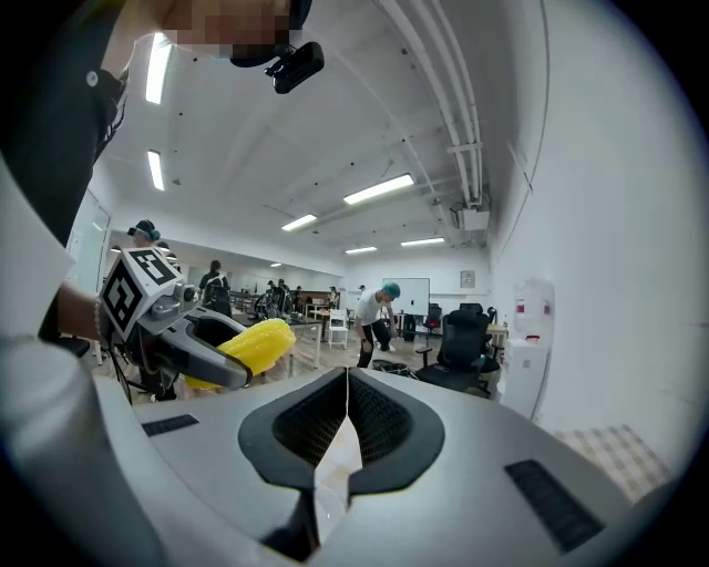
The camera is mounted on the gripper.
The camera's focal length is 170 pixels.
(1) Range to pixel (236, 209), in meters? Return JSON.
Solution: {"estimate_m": 4.170}
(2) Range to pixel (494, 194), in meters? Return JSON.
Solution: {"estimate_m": 2.299}
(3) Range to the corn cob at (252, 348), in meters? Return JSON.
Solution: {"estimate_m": 0.145}
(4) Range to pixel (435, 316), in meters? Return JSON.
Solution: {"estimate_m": 4.932}
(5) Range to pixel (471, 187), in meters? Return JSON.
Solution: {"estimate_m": 2.126}
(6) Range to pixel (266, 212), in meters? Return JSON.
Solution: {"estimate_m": 4.498}
